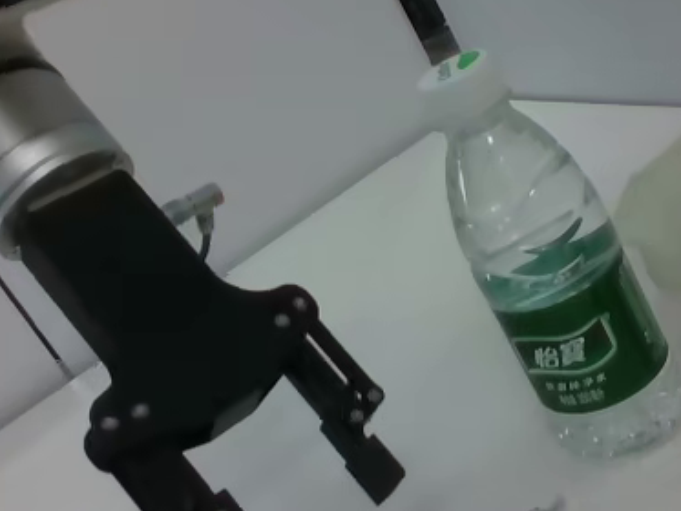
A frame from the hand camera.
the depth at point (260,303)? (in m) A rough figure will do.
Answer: Depth: 0.39 metres.
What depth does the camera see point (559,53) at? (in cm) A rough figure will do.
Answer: Roughly 86 centimetres from the viewpoint.
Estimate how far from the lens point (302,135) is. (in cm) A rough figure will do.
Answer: Its depth is about 96 centimetres.
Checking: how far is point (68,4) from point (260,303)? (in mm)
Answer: About 537 millimetres, straight-line.
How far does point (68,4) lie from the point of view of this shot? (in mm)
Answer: Somewhere near 853 millimetres.
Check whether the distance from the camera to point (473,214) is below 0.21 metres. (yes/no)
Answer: no
